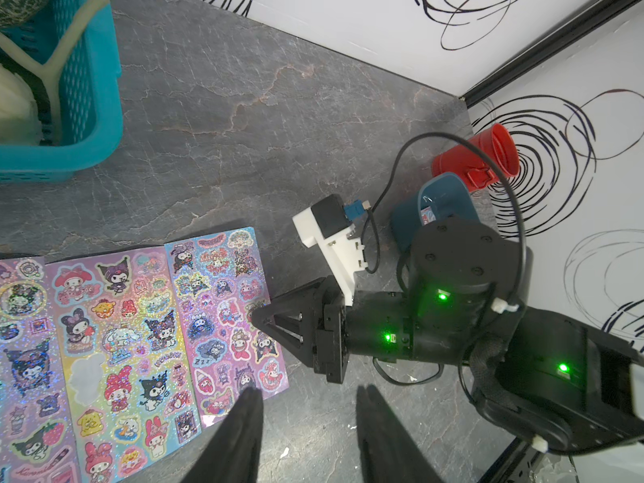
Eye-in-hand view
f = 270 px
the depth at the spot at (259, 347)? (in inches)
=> 11.4 inches
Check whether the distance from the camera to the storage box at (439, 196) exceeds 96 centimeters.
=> no
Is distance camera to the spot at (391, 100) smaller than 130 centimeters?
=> yes
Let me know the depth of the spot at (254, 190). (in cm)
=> 32.7 centimeters
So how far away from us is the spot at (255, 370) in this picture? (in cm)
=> 28.3 centimeters
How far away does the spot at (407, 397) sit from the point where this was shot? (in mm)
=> 403 millimeters
